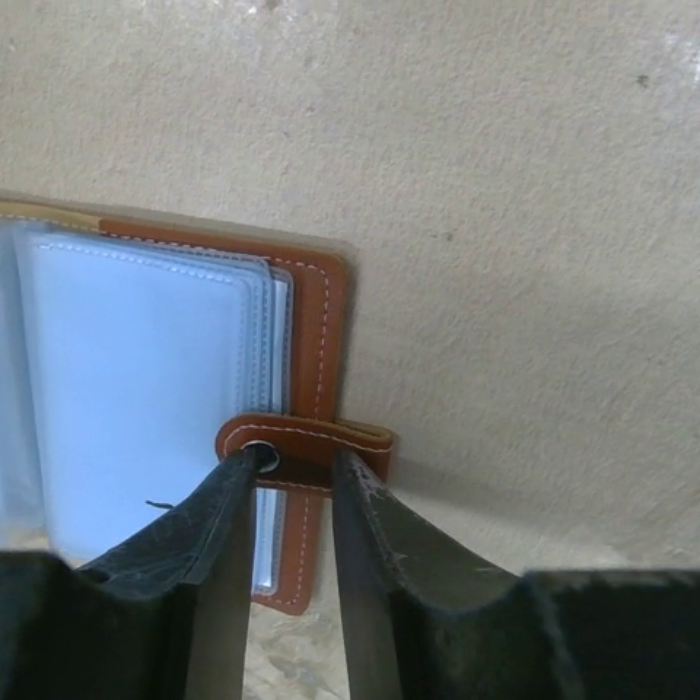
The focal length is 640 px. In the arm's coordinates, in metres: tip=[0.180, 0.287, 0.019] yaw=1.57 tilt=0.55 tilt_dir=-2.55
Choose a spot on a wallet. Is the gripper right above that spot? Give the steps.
Wallet: pixel (254, 288)
Spot straight below the gripper: (303, 459)
Offset right in the picture: about -0.011 m
Offset up in the picture: about 0.041 m
Picture right, in the arm's axes = (cos(yaw), sin(yaw)) = (cos(1.57), sin(1.57)) = (0.001, 1.000)
Picture up, in the arm's axes = (-sin(yaw), cos(yaw)) = (-1.000, 0.001)
Move = offset right * picture right + offset up * picture up = -0.011 * (0.001, 1.000) + 0.041 * (-1.000, 0.001) = (-0.041, -0.011) m
Goal = tip + move = (0.180, 0.287) + (-0.041, -0.011) = (0.139, 0.276) m
Distance to move = sqrt((-0.041)^2 + (-0.011)^2) = 0.042 m
Lined up (within 0.02 m)? 0.042 >= 0.02, so no
